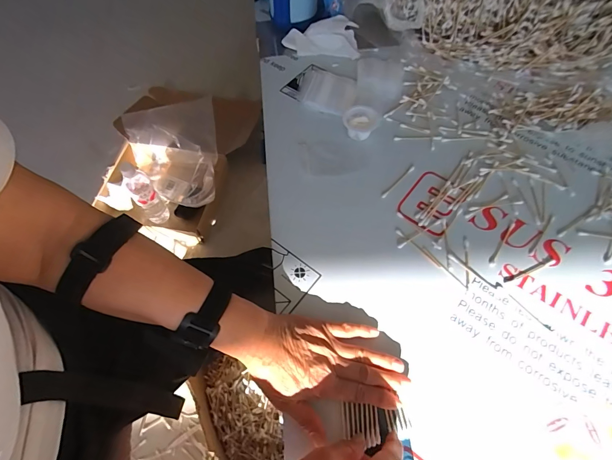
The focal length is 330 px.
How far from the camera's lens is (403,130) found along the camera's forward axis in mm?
520

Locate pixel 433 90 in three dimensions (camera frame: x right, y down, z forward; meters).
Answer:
(0.210, -0.230, 0.551)

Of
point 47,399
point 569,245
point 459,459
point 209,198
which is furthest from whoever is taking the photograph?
point 209,198

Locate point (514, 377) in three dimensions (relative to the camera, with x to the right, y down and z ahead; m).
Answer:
(0.221, 0.157, 0.358)

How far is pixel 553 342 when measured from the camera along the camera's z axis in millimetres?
373

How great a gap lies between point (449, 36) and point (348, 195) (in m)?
0.39

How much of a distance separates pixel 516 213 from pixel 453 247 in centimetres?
10.7

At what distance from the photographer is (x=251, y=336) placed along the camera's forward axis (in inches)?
12.61

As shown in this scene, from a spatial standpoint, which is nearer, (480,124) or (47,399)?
(47,399)

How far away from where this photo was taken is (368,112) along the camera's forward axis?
50.5 centimetres

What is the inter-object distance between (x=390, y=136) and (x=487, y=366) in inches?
13.21

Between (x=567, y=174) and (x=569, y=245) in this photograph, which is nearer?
(x=569, y=245)

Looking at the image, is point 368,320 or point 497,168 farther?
point 497,168

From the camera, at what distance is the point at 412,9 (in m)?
0.57

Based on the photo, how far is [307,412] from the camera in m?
0.33

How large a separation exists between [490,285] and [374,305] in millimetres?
143

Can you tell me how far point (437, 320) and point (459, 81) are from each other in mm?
405

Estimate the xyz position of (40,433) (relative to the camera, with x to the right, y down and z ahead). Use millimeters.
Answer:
(-195, 149, 237)

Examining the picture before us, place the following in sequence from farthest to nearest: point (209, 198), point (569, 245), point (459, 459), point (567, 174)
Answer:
1. point (209, 198)
2. point (567, 174)
3. point (569, 245)
4. point (459, 459)

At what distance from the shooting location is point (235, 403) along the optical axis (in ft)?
2.19

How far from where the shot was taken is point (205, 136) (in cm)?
101.5

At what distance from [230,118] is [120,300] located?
119.7 centimetres

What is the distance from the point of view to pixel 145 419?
72.6 cm
